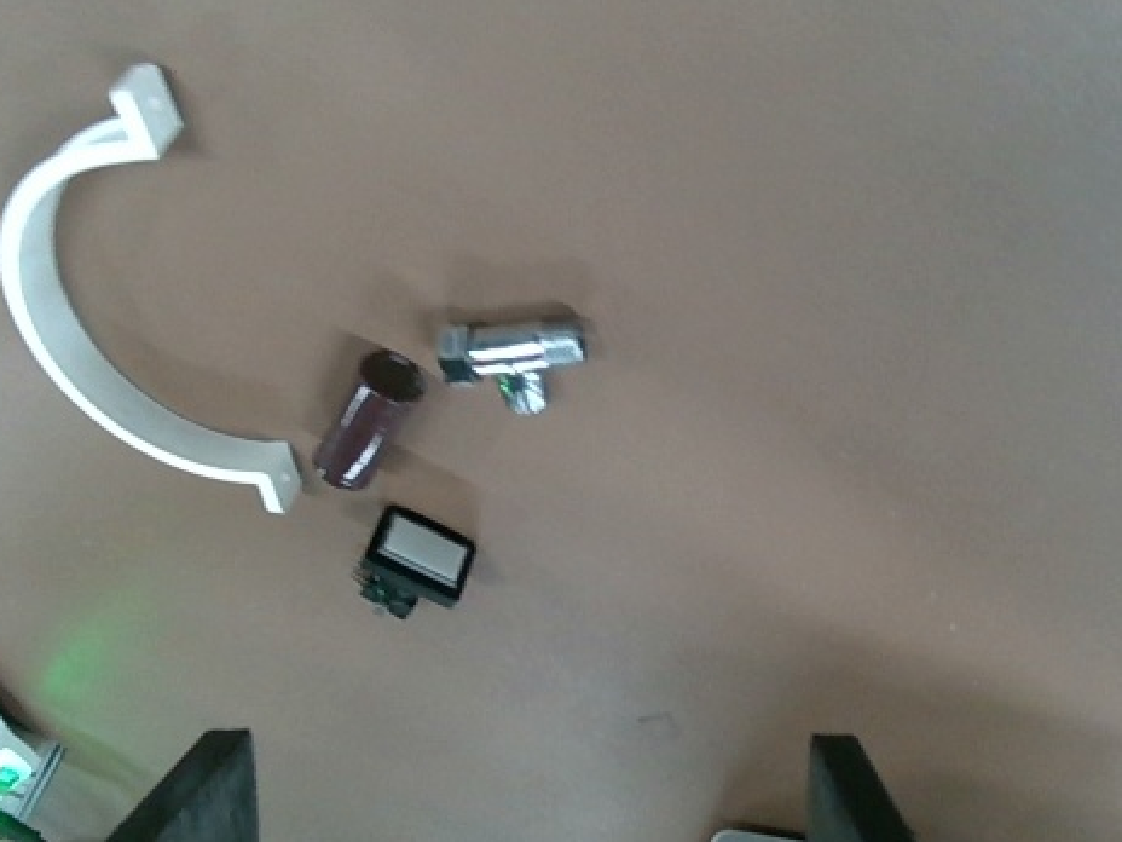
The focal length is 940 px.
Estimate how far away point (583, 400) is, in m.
0.41
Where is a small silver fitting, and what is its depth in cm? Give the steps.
Location: (511, 354)
Edge pixels: (444, 373), (577, 364)
Size in pixels = √((577 − 444)² + (373 − 364)²) = 133 px
True size ≈ 5.4 cm
Distance = focal length × true size ÷ size in pixels = 940 × 5.4 ÷ 133 = 38.2 cm
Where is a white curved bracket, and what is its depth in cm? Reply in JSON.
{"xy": [143, 124], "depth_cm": 32.7}
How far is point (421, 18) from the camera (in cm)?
31.7
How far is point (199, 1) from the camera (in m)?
0.32
